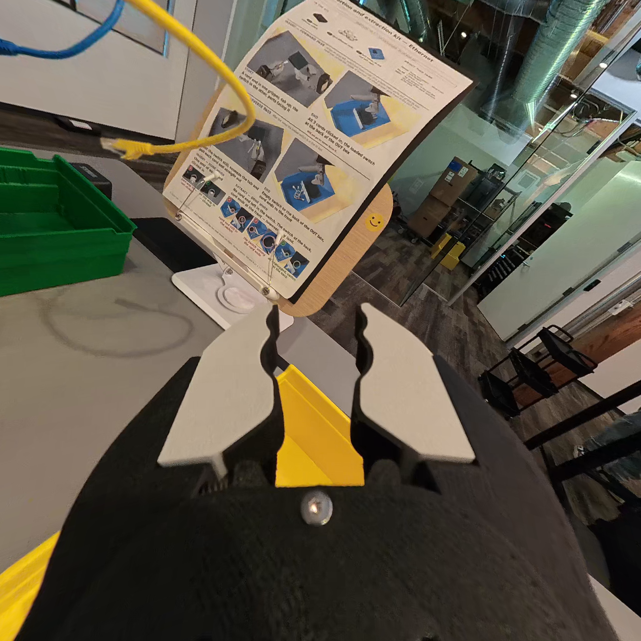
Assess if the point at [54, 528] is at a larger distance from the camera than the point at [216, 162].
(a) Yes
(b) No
b
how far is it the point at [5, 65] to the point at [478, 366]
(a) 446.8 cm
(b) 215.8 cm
a
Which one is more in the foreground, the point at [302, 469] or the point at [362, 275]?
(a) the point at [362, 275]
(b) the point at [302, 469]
b
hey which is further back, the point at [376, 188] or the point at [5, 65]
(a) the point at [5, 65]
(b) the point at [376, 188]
a
